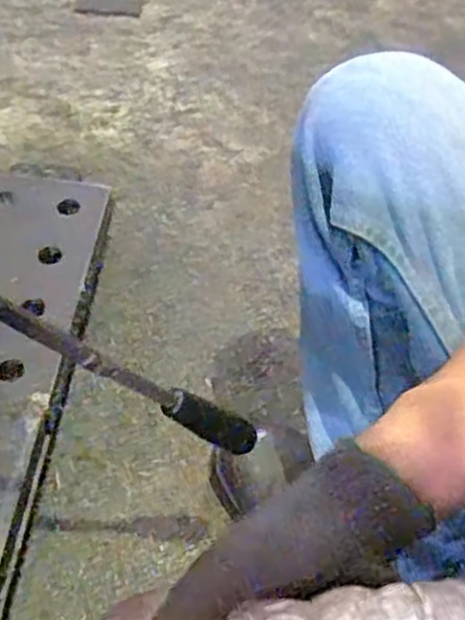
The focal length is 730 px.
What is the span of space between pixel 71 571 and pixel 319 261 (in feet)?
1.205

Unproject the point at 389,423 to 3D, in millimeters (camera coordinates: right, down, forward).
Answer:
(82, 59, 391)

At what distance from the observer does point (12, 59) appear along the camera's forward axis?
3.728ft

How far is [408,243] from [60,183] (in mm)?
526

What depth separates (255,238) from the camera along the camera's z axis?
91.4 cm

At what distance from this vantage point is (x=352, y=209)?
0.448 metres

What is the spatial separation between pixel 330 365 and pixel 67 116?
68.2cm

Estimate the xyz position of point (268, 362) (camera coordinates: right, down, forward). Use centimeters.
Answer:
(3.8, 5.6, 79.1)

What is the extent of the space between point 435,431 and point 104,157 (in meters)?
0.732

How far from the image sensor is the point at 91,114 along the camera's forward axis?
1061mm

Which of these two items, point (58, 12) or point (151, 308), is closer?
point (151, 308)

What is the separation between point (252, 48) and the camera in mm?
1166

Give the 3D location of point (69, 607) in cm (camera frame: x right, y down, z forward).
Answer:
(-14.2, 25.8, 63.3)

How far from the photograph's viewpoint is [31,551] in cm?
65.4

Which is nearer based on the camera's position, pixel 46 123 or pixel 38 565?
pixel 38 565

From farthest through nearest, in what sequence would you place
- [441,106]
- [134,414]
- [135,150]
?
[135,150] > [134,414] > [441,106]

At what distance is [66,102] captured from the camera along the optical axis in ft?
3.531

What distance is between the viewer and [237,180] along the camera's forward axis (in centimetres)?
98.5

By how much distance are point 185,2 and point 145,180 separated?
1.504 ft

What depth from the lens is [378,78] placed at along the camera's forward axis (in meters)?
0.459

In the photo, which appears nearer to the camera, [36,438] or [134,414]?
[36,438]

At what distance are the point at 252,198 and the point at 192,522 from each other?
1.464 ft

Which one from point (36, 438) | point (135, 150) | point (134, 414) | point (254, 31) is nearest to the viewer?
point (36, 438)
